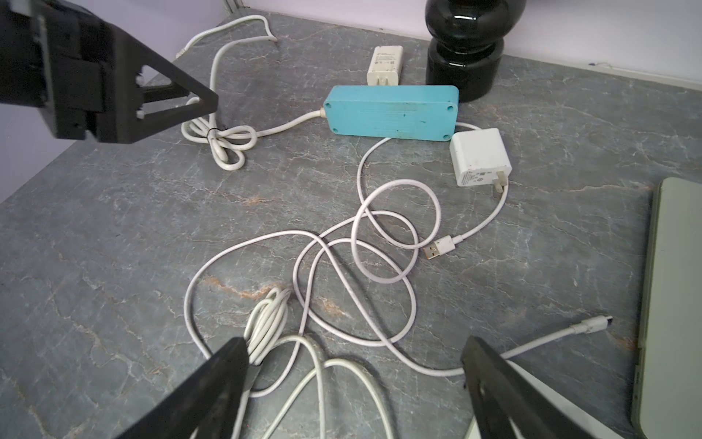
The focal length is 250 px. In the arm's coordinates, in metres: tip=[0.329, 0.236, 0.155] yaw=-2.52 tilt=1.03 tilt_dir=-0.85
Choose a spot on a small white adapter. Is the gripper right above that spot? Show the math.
Small white adapter: at (386, 61)
Where the gripper would land: (378, 367)
Offset right in the image ≈ 0.032 m
Offset up in the image ≈ 0.340 m
Image right, in the arm's axes = (cos(yaw), sin(yaw)) = (cos(-2.52), sin(-2.52)) = (-0.813, -0.582)
Image up, in the arm's axes = (-sin(yaw), cos(yaw)) = (0.582, -0.813)
Move = offset right · image right + offset up · image up = 0.032 · (-0.813, -0.582) + 0.340 · (0.582, -0.813) = (0.172, -0.295) m
Goal = tip + move = (0.329, 0.236) + (0.172, -0.295) = (0.501, -0.059) m
Length of the move = √(0.172² + (-0.295)²) = 0.341 m
Lined up (within 0.02 m)? 0.341 ≥ 0.02, so no
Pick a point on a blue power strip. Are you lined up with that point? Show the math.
Blue power strip: at (400, 112)
Where the gripper would land: (378, 367)
Offset right in the image ≈ 0.041 m
Offset up in the image ≈ 0.229 m
Image right, in the arm's axes = (cos(yaw), sin(yaw)) = (cos(-2.52), sin(-2.52)) = (-0.813, -0.582)
Image up, in the arm's axes = (-sin(yaw), cos(yaw)) = (0.582, -0.813)
Move = offset right · image right + offset up · image up = 0.041 · (-0.813, -0.582) + 0.229 · (0.582, -0.813) = (0.100, -0.210) m
Goal = tip + move = (0.329, 0.236) + (0.100, -0.210) = (0.429, 0.026) m
Length of the move = √(0.100² + (-0.210)²) = 0.233 m
Lined up (within 0.02 m)? 0.233 ≥ 0.02, so no
